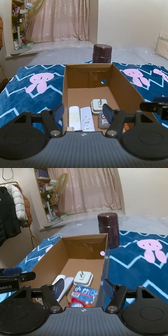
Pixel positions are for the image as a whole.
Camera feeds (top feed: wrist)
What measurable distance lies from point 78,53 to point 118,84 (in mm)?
715

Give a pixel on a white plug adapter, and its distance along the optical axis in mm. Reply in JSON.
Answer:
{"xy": [98, 104], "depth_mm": 346}

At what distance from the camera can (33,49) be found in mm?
1312

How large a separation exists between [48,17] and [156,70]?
2.075m

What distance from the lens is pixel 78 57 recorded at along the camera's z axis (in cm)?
86.1

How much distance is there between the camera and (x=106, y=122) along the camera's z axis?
0.923 feet

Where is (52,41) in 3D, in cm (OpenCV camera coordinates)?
(-67.5, -91.0, 182.7)

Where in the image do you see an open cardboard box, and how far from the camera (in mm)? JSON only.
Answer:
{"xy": [124, 78], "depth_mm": 330}

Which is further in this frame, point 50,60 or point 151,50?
point 151,50

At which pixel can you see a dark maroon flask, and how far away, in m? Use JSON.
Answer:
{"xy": [102, 53], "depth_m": 0.505}

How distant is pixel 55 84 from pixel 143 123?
46.6 cm

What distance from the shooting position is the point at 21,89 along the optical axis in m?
0.433

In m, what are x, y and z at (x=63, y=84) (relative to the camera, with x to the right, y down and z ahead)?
(-0.060, 0.002, 0.275)

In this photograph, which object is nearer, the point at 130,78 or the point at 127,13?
the point at 130,78

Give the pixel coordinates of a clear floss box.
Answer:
(103,120)

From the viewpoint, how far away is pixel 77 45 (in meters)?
1.383

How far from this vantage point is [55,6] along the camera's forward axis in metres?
1.432

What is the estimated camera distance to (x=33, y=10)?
1.024 metres

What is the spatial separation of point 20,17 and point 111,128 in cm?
174.5

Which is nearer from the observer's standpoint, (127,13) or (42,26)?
(127,13)

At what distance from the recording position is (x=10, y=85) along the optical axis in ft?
1.502
